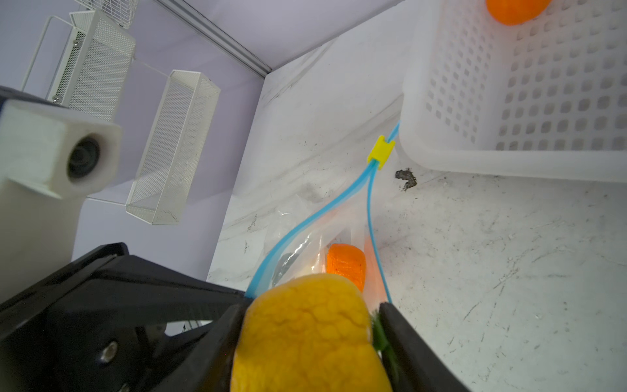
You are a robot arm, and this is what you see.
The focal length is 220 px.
<question>Does the yellow fruit seen at <305, 347> fail to be farther from the lens than the orange ball seen at <512, 12>?
(A) yes
(B) no</question>
<answer>A</answer>
<question>If the gripper ignored the item closer to the image's bottom edge, which of the orange ball seen at <512, 12> or the yellow fruit seen at <305, 347> would it pick?
(A) the orange ball
(B) the yellow fruit</question>
<answer>A</answer>
<question>If the yellow fruit seen at <305, 347> tows the orange ball seen at <512, 12> behind it, which way is the pair heading in the image, right or left?
(A) left
(B) right</question>
<answer>A</answer>
<question>Which way in the image should the yellow fruit seen at <305, 347> be dragged so it ends up nearer the orange ball seen at <512, 12>, left or right?
(A) left
(B) right</question>
<answer>B</answer>
<question>If the orange ball seen at <512, 12> were perfectly sharp in this shot, would any blur on the yellow fruit seen at <305, 347> come from it being behind the focus or in front of the focus?
(A) behind the focus
(B) in front of the focus</question>
<answer>B</answer>
